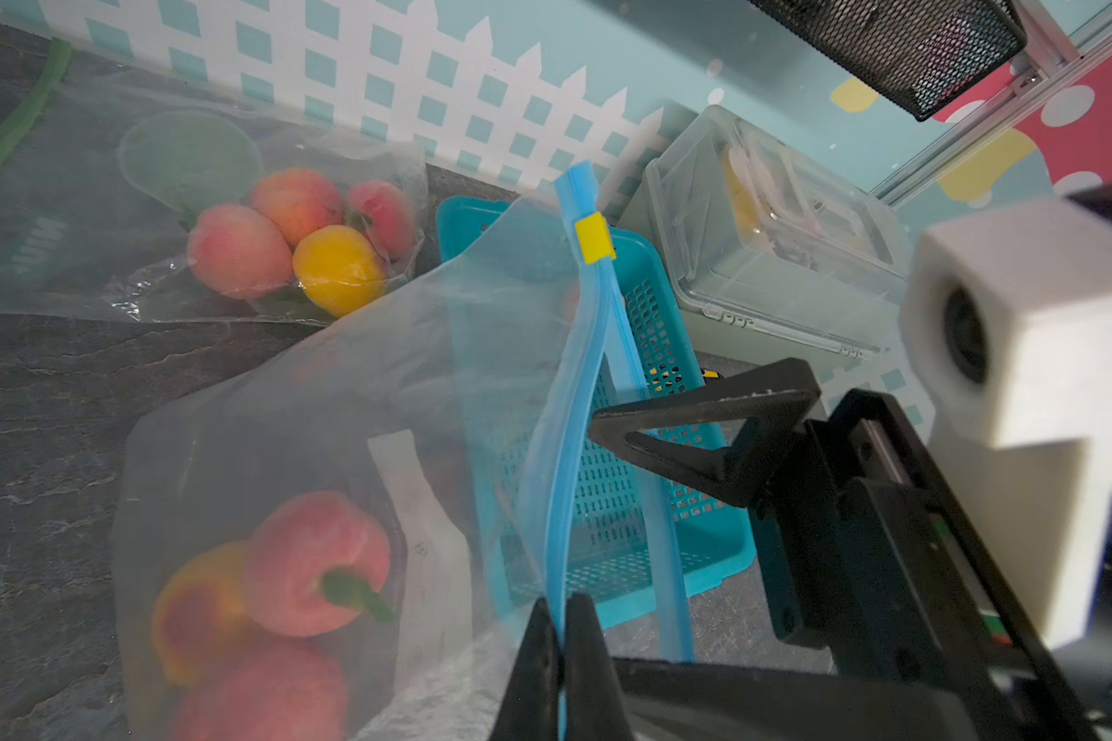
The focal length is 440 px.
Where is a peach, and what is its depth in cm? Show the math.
Pixel: (237, 247)
Edges: (218, 293), (262, 216)
Size in pixels = sqrt((262 - 218)**2 + (293 - 216)**2) = 89 px
Physical size ~ 6.8 cm
Distance from the camera = focal length * physical size / size in pixels = 440 * 6.8 / 89 = 33.6 cm
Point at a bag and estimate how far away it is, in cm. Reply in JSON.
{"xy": [108, 225], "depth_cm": 35.0}
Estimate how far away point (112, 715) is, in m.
0.25
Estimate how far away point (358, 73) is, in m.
0.48
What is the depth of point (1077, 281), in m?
0.06
